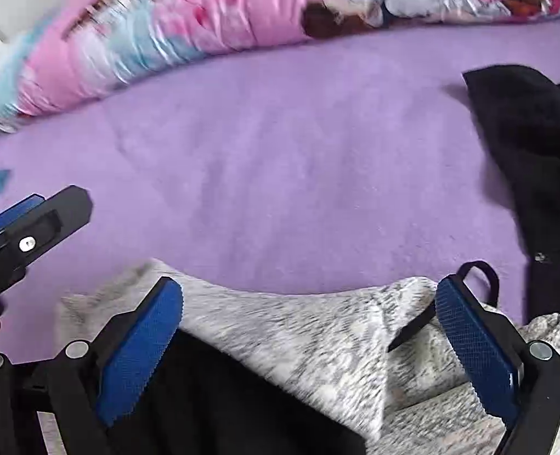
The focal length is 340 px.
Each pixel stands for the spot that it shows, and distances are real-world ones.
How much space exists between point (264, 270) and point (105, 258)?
0.248m

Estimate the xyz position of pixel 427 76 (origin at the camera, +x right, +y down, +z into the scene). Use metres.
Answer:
(0.212, -0.217, 0.422)

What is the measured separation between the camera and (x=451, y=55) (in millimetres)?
428

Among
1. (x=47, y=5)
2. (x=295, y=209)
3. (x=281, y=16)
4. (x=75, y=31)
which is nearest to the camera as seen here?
(x=295, y=209)

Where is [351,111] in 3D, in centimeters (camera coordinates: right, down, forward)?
(9.6, -15.5, 42.9)

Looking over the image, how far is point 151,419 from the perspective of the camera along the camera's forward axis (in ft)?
0.786

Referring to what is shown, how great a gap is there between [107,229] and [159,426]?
1.060 ft

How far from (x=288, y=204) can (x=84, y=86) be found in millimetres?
622

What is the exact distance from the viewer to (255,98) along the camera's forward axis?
0.509 metres

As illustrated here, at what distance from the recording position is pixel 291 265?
34.4 centimetres

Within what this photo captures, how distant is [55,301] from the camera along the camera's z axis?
42.6 centimetres

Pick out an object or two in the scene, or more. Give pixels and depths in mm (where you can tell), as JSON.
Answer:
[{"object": "purple sheet", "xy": [288, 151], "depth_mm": 426}, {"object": "grey marled garment", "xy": [293, 323]}]

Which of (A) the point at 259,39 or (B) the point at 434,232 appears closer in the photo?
(B) the point at 434,232

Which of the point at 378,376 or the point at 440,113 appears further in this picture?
the point at 440,113

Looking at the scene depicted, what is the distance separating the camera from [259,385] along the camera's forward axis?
0.233 meters

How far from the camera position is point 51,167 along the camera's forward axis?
0.624 m

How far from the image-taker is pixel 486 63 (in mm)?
399

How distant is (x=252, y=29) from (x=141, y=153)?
0.294 metres
